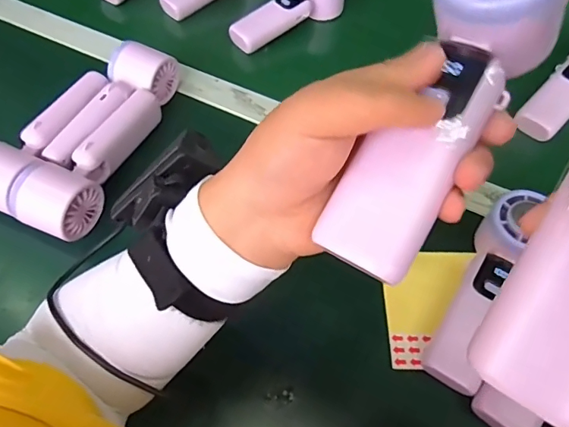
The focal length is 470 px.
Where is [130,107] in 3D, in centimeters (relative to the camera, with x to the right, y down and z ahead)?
(-15.1, -10.5, 45.6)

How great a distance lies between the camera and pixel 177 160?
256 millimetres

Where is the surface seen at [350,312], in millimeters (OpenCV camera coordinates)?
(67, 100, 477)

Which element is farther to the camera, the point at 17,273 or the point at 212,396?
the point at 212,396

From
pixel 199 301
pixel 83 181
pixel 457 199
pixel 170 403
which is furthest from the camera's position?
pixel 170 403

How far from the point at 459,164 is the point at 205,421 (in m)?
0.371

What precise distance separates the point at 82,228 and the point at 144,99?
0.144 m

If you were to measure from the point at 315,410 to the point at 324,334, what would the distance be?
7.4 cm

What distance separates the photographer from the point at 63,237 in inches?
15.63

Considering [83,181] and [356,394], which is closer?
[83,181]

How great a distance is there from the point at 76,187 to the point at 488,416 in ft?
1.183

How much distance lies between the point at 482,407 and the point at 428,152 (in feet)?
0.763

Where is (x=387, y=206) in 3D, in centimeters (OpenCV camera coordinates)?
(4.2, -0.3, 19.0)

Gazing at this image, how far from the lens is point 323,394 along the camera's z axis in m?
0.476

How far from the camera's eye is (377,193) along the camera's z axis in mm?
191

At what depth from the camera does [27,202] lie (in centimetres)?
39.0

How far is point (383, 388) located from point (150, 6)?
1.907 feet

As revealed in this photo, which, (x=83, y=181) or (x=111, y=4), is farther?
(x=111, y=4)

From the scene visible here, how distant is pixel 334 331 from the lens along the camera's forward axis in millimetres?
479

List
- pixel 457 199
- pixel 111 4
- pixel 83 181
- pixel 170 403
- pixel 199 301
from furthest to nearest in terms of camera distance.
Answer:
pixel 111 4 > pixel 170 403 > pixel 83 181 > pixel 199 301 > pixel 457 199

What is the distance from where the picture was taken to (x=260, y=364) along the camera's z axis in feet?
1.548

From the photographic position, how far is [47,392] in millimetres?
247

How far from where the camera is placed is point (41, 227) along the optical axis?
1.281 feet
